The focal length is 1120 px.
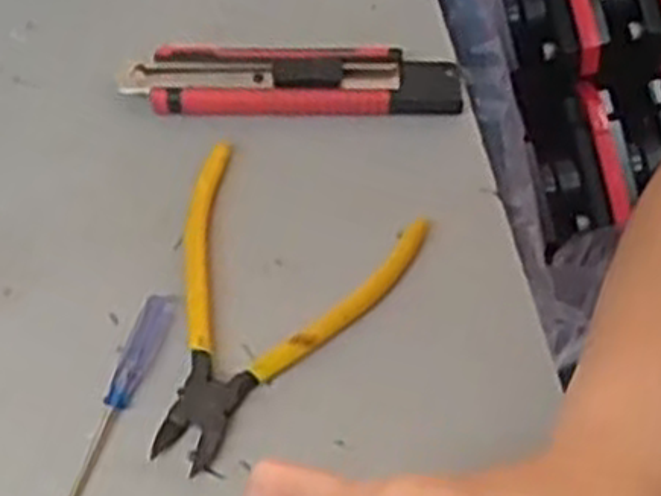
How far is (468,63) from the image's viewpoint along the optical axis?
0.655 metres

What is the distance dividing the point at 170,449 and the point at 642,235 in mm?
218

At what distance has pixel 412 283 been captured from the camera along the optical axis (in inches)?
20.02

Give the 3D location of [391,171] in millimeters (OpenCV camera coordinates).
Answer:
(29, -37, 535)

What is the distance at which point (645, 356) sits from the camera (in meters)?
0.345

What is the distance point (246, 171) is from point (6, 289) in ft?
0.398

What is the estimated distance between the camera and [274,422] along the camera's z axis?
0.485 meters

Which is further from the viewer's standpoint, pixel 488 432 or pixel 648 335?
pixel 488 432

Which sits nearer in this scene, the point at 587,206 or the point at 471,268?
the point at 471,268

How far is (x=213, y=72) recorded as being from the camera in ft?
1.801

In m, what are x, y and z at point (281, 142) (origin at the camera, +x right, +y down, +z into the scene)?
(-0.024, -0.051, 0.544)

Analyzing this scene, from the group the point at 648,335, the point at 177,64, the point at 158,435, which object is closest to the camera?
the point at 648,335

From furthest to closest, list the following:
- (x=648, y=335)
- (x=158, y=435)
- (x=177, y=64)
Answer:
1. (x=177, y=64)
2. (x=158, y=435)
3. (x=648, y=335)

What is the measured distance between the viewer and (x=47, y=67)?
573 millimetres

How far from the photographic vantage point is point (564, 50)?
2.969 ft

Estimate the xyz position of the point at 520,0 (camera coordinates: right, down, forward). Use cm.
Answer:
(15.7, -20.5, 90.9)

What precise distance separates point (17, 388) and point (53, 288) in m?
0.048

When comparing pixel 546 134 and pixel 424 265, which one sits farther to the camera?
pixel 546 134

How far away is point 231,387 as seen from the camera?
1.589 feet

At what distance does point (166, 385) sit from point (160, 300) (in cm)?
3.9

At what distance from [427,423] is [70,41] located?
27.0 cm

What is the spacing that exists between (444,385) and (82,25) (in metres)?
0.267

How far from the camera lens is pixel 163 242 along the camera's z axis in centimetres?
52.8
